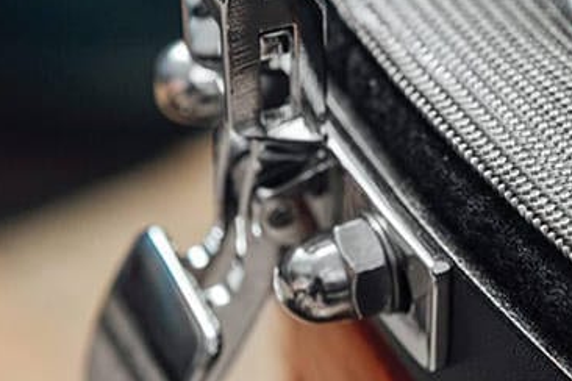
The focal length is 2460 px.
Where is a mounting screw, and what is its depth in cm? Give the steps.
Position in the image: (339, 275)
Endpoints: (275, 292), (393, 259)
Apparent size = √((393 - 275)² + (292 - 259)²) = 123 px
Actual size ≈ 1.2 cm
Distance from the camera = focal length · actual size / apparent size = 2460 · 1.2 / 123 = 24.0 cm
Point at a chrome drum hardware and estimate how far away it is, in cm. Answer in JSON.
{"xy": [257, 199], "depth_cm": 25.7}
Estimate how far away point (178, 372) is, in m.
0.259
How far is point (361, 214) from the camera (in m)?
0.243
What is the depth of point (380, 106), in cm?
24.2
